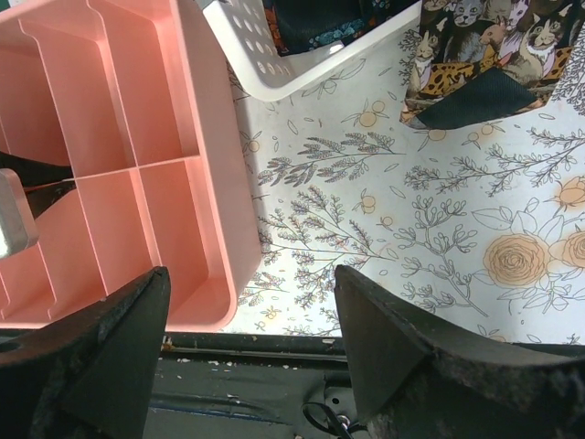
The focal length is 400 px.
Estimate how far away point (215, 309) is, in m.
0.291
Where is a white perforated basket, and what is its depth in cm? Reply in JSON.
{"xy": [272, 75], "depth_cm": 23.8}
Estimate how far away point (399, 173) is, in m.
0.284
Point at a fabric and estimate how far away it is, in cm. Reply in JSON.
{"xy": [506, 38], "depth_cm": 18.7}
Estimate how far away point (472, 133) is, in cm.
26.2
